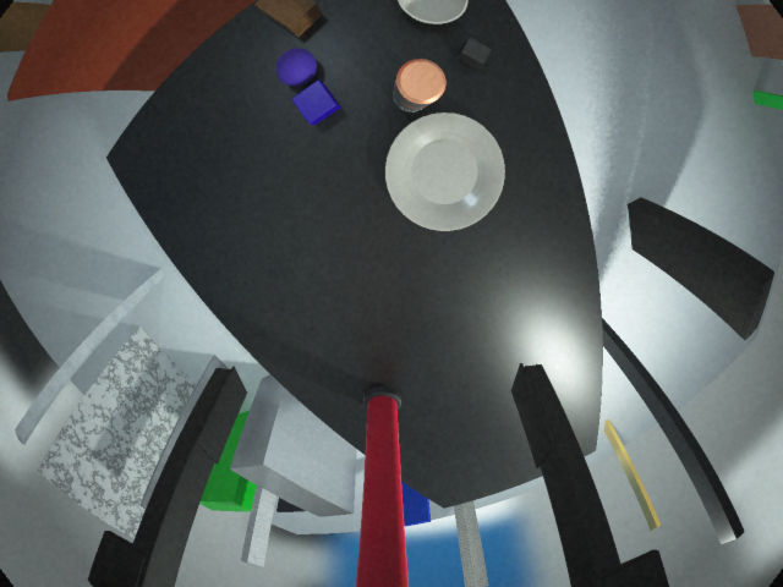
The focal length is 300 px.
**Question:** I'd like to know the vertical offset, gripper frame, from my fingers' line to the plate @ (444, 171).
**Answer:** 0.7 inches up

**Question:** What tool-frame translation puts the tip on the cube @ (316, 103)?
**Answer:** 3.8 inches to the left / 4.9 inches up / 13.7 inches forward

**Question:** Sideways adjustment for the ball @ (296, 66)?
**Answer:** 4.8 inches to the left

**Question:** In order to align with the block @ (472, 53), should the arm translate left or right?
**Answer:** right

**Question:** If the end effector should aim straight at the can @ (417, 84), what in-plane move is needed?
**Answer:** 1.2 inches to the right / 5.2 inches up

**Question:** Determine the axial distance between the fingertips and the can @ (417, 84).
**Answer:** 10.4 inches

